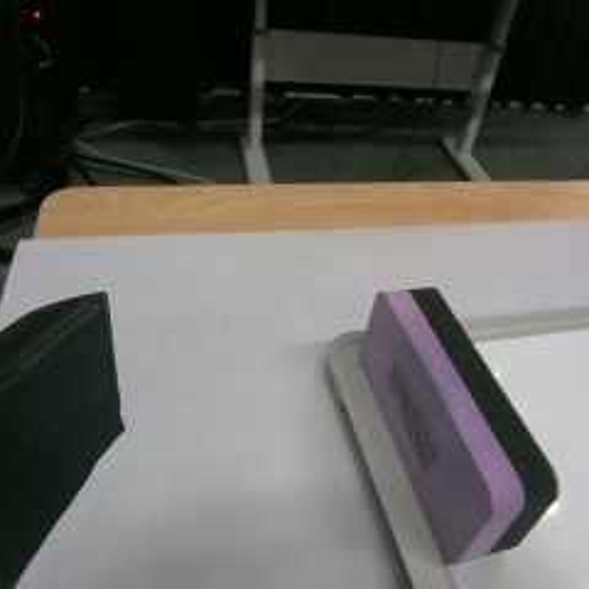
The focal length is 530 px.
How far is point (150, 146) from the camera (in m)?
1.736
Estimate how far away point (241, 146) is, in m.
1.795
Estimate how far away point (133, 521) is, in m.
0.206
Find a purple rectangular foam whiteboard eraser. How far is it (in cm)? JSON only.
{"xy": [482, 474], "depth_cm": 17.4}
